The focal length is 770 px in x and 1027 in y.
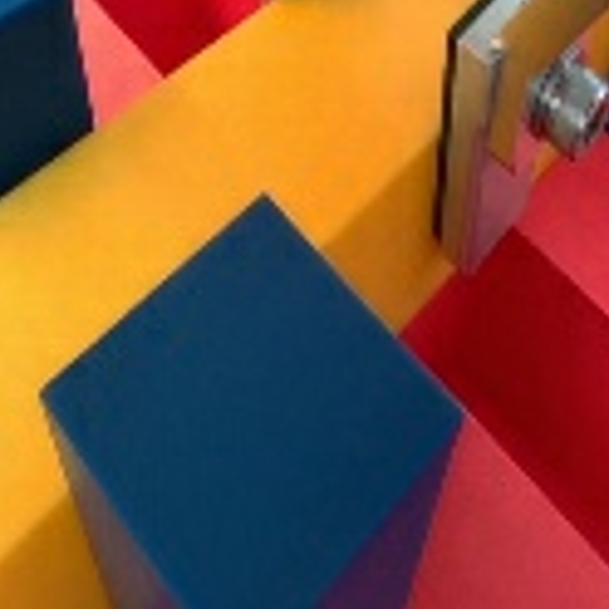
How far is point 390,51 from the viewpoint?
0.429 feet

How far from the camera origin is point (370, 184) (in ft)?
0.39

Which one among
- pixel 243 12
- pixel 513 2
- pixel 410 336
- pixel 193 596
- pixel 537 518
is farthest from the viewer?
pixel 243 12

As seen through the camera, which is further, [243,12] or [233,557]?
[243,12]

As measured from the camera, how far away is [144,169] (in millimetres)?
120

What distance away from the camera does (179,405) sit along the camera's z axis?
77mm

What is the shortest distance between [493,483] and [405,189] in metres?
0.04

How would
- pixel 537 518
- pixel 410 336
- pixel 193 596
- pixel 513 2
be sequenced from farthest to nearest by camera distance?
pixel 410 336 → pixel 537 518 → pixel 513 2 → pixel 193 596

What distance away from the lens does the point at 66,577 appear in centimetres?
9.7

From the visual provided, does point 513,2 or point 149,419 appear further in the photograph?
point 513,2

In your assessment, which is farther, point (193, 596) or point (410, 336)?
point (410, 336)

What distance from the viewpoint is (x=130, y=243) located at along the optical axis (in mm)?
112

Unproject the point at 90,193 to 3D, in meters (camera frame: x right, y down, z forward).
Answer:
(-0.032, -0.012, 0.116)

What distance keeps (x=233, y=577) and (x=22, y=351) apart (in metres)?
0.04

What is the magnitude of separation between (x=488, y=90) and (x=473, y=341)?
0.286 ft

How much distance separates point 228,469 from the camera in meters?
0.07

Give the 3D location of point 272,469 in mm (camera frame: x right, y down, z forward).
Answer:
(-3, 12, 74)

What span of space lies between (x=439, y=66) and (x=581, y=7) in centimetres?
3.1

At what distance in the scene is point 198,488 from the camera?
73mm

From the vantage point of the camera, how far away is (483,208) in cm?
12.3

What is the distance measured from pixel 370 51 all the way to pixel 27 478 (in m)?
0.08

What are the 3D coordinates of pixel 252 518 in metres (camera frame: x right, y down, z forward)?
(-0.005, 0.015, 0.072)

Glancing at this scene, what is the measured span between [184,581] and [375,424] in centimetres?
2.2
